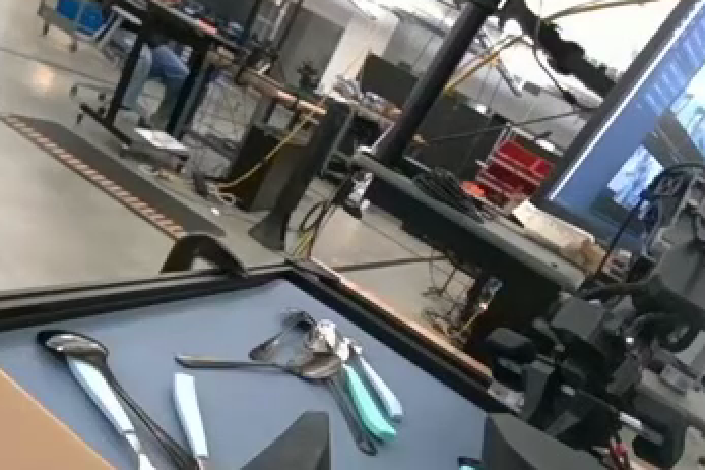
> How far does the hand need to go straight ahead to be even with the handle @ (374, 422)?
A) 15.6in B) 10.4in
A
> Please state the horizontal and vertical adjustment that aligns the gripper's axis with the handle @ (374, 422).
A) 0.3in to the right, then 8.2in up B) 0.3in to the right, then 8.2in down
B
